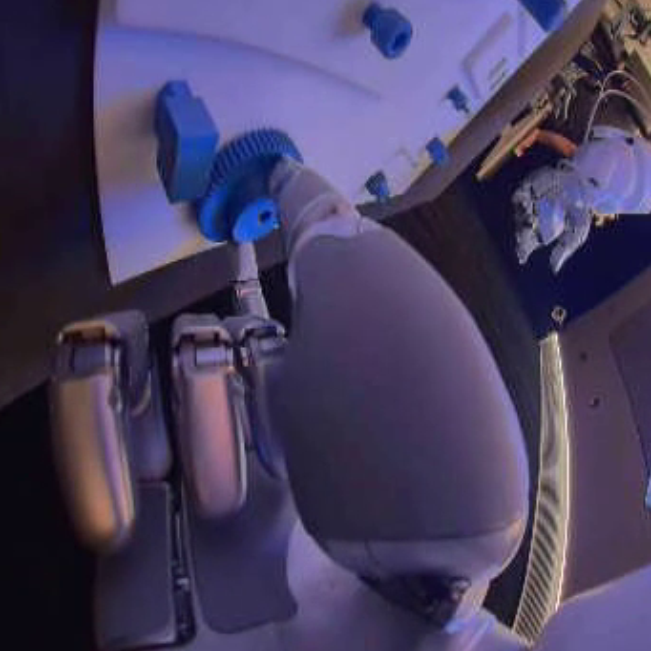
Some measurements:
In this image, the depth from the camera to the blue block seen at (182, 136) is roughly 52 millimeters.
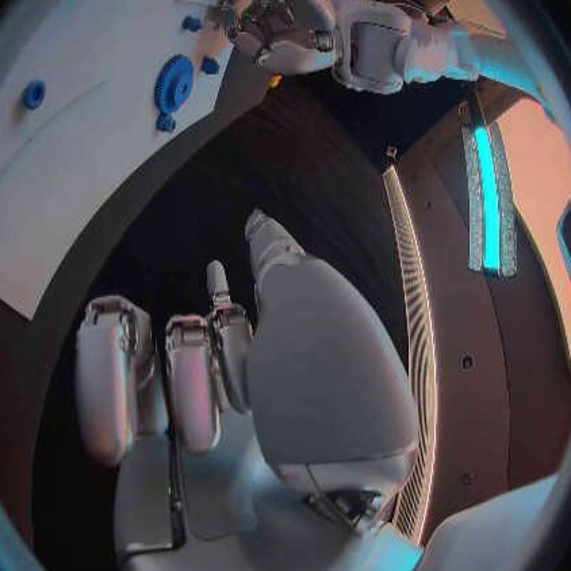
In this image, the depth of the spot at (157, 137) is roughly 177 millimeters.
